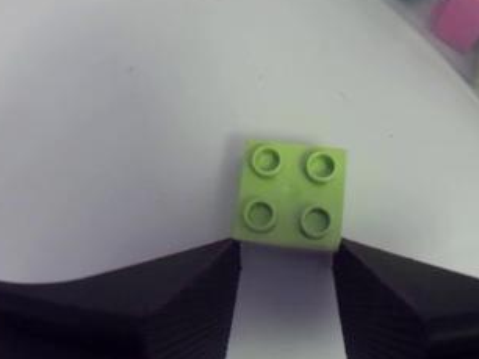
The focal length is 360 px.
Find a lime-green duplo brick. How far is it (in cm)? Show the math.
Location: (290, 207)
Edges: (240, 190), (343, 200)
Size in pixels = √((343 - 240)² + (200 - 190)²) = 103 px
True size ≈ 2.9 cm
Distance from the camera = focal length × true size / size in pixels = 360 × 2.9 / 103 = 10.1 cm
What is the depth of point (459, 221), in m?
0.123
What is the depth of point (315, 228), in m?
0.098
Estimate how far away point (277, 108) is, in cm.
13.5
